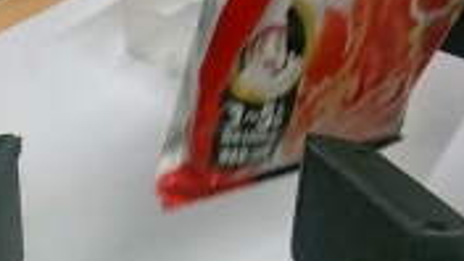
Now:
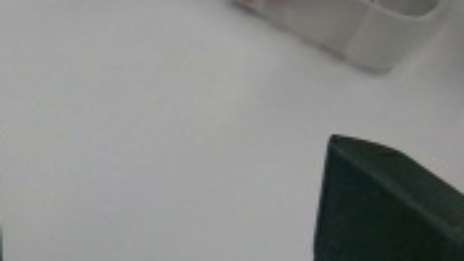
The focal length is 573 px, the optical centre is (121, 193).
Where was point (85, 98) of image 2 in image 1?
[58, 181]
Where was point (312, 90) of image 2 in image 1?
hidden
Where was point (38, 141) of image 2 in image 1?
hidden
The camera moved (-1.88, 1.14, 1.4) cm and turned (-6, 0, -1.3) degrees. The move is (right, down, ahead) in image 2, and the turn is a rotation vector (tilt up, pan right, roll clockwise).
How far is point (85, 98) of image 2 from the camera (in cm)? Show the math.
In image 1: (58, 181)
Lens distortion: small
Without the rotation = (58, 181) rotated by (6, 0, 1.3) degrees = (58, 119)
Shift in x = 58 - 85 = -27 px
Pixels from centre = 58 - 121 = -63 px
Depth = (focal length · move right - pixels from centre · move ahead) / shift = (573 · (-1.88) - (-63) · 1.4) / (-27) = (-1077.24 - (-88.2)) / (-27) = -989.04 / (-27) = 36.6 cm
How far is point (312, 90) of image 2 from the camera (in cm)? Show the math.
In image 1: hidden, so can't triangulate
Estimated depth ≈ 38.5 cm
